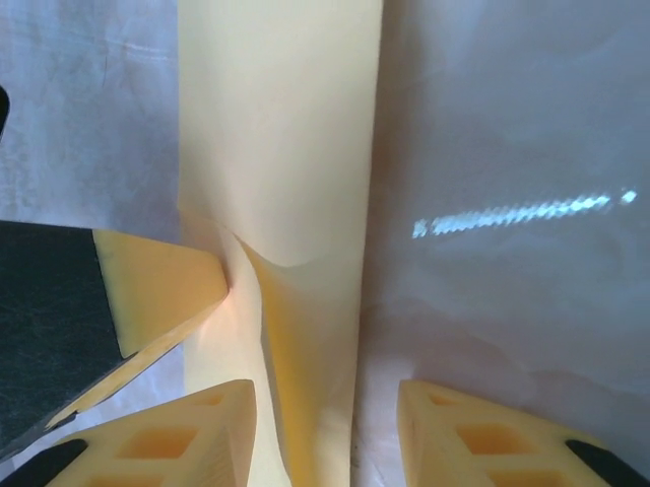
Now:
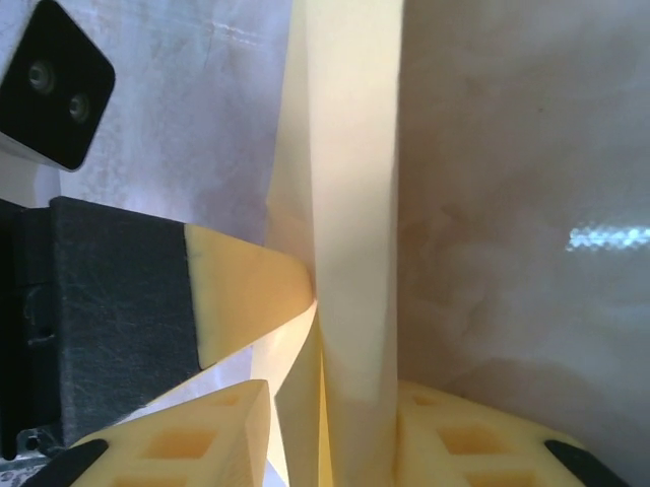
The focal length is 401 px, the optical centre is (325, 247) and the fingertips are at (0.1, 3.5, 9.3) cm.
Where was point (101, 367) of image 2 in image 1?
[22, 372]
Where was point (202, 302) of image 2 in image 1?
[117, 298]
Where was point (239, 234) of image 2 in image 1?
[149, 235]
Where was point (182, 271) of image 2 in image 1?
[94, 273]
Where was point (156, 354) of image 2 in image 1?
[77, 352]
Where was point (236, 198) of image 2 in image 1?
[148, 207]
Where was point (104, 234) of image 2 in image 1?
[11, 247]
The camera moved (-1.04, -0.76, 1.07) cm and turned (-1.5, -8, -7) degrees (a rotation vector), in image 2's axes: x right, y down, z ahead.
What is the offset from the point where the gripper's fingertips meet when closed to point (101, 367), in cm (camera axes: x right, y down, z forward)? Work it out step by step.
Match in image 1: (22, 372)
Lens distortion: small
Without the rotation = (22, 372) rotated by (1.5, 8, 7) degrees = (93, 319)
Shift in y = 319 − 367 = -48 px
Pixels from centre = 319 − 247 = 72 px
Depth = (focal length × move down − pixels from centre × move ahead) ÷ shift = (401 × (-0.76) − 72 × 1.07) ÷ (-48) = (-304.76 − 77.04) ÷ (-48) = -381.8 ÷ (-48) = 8.0 cm
Right of the camera = (x − centre x) × depth ÷ focal length = (101 − 325) × 8.0 ÷ 401 = -4.5 cm
Down from the camera = (y − centre y) × depth ÷ focal length = (367 − 247) × 8.0 ÷ 401 = 2.4 cm
Offset = (right, down, depth) − fingertips = (-4.5, 2.4, 8.0) − (0.1, 3.5, 9.3) = (-4.6, -1.1, -1.3) cm
Between the fingers? maybe
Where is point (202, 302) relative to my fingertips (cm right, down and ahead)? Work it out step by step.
Match in image 1: (117, 298)
Lens distortion: small
Without the rotation = (117, 298) rotated by (1.5, 8, 7) degrees = (180, 264)
Shift in y = 264 − 302 = -38 px
Pixels from centre = 264 − 247 = 17 px
Depth = (focal length × move down − pixels from centre × move ahead) ÷ shift = (401 × (-0.76) − 17 × 1.07) ÷ (-38) = (-304.76 − 18.19) ÷ (-38) = -322.95 ÷ (-38) = 8.5 cm
Right of the camera = (x − centre x) × depth ÷ focal length = (202 − 325) × 8.5 ÷ 401 = -2.6 cm
Down from the camera = (y − centre y) × depth ÷ focal length = (302 − 247) × 8.5 ÷ 401 = 1.2 cm
Offset = (right, down, depth) − fingertips = (-2.6, 1.2, 8.5) − (0.1, 3.5, 9.3) = (-2.7, -2.3, -0.8) cm
Between the fingers? no
